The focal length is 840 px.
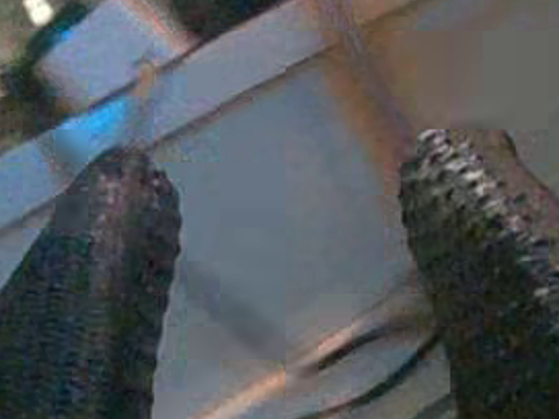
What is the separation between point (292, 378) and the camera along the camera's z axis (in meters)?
0.501

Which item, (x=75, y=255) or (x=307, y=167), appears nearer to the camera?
(x=75, y=255)

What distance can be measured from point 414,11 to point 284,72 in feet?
0.319

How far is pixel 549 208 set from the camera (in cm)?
8.2

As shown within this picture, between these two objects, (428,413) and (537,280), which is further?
(428,413)

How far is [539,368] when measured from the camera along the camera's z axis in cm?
7.0

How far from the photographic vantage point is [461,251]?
8.5 cm

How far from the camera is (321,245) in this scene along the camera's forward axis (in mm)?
489

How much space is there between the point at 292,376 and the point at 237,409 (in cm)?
3.8

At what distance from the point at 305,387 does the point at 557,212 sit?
431 millimetres

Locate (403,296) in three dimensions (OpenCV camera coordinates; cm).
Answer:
(7.3, 5.1, 50.8)

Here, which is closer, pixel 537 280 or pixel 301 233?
pixel 537 280

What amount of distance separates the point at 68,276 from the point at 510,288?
0.130ft

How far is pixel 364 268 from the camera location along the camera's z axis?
500 mm

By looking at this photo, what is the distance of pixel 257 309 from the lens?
0.484 meters

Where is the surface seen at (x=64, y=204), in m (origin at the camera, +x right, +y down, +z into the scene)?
(-0.023, -0.001, 0.088)

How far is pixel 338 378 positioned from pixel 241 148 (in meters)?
0.148

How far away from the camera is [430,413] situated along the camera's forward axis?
0.462 m

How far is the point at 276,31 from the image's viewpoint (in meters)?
0.460

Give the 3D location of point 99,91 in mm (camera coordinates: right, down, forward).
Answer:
(-95, -62, 428)

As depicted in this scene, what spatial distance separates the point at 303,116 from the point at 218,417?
18.3 cm
